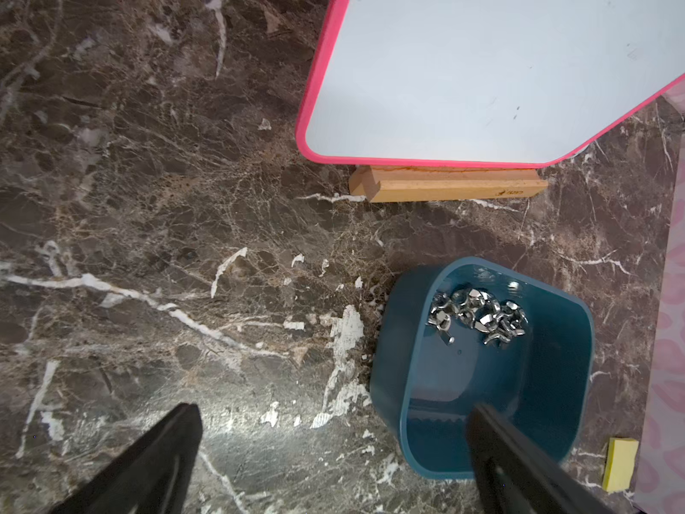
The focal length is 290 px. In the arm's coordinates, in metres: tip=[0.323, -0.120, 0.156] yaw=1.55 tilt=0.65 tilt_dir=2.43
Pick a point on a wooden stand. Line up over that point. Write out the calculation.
Wooden stand: pixel (383, 183)
Going straight down, the gripper lands at: (253, 329)
Offset right in the picture ~ 0.075 m
Offset up in the picture ~ 0.099 m
Picture right, in the arm's axes = (cos(yaw), sin(yaw)) = (cos(1.55), sin(1.55)) = (0.021, 1.000)
Picture up, in the arm's axes = (-sin(yaw), cos(yaw)) = (-1.000, 0.021)
Move = offset right * picture right + offset up * picture up = 0.075 * (0.021, 1.000) + 0.099 * (-1.000, 0.021) = (-0.097, 0.077) m
New position = tip + move = (0.323, -0.120) + (-0.097, 0.077) = (0.226, -0.043) m
Distance to move = sqrt((-0.097)**2 + 0.077**2) = 0.124 m
Already lined up (within 0.02 m)? 0.124 >= 0.02, so no
